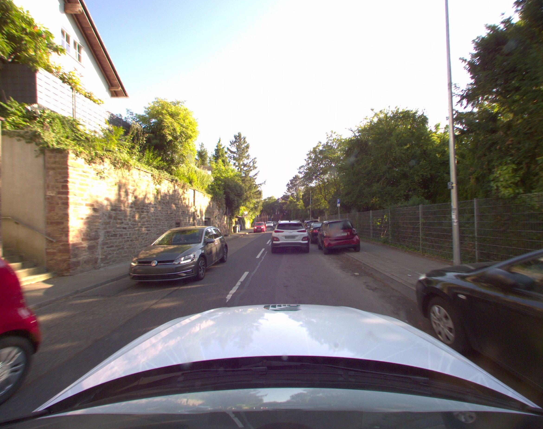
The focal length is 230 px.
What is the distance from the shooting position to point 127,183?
902cm

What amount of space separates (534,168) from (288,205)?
238ft

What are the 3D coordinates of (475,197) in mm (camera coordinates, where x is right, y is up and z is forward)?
(5745, 469, 6174)

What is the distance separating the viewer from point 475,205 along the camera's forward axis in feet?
20.2

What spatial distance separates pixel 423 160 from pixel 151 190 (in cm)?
1559

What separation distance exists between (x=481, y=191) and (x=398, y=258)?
3.08 metres

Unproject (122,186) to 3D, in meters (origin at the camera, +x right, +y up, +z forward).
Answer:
(-5.67, 1.02, 8.77)

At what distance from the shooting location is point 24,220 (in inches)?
269

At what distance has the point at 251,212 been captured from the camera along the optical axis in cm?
4965

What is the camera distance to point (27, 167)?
22.4 feet

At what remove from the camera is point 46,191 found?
22.4 feet

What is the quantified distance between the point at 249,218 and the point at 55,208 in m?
43.2

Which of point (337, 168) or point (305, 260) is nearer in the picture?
point (305, 260)

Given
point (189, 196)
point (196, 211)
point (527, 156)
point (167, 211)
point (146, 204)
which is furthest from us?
point (196, 211)

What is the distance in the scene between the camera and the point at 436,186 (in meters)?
13.5

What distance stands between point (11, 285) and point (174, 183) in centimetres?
1132

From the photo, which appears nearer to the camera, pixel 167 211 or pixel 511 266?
pixel 511 266

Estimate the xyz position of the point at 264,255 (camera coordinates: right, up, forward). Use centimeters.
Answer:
(-33, -182, 1012)

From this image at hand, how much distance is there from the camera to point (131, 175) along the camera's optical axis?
29.7ft

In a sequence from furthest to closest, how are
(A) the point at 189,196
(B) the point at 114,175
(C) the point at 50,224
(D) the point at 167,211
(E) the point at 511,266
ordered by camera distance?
(A) the point at 189,196 → (D) the point at 167,211 → (B) the point at 114,175 → (C) the point at 50,224 → (E) the point at 511,266

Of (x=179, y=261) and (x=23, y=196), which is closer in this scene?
(x=179, y=261)

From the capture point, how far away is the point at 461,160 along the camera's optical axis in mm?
8248

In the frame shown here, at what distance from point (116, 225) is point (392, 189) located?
14216 mm
